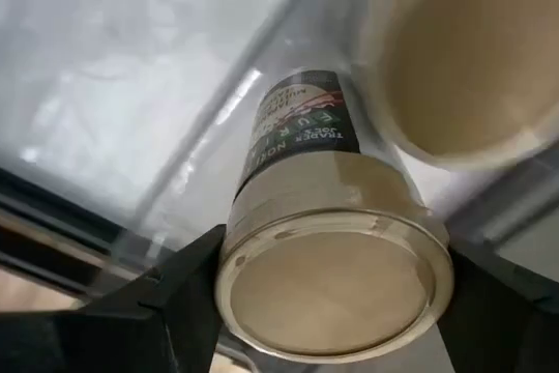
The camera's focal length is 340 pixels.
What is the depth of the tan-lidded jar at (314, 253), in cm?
8.4
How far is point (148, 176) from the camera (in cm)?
23.1
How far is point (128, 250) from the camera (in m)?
0.26
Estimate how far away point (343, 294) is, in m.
0.09
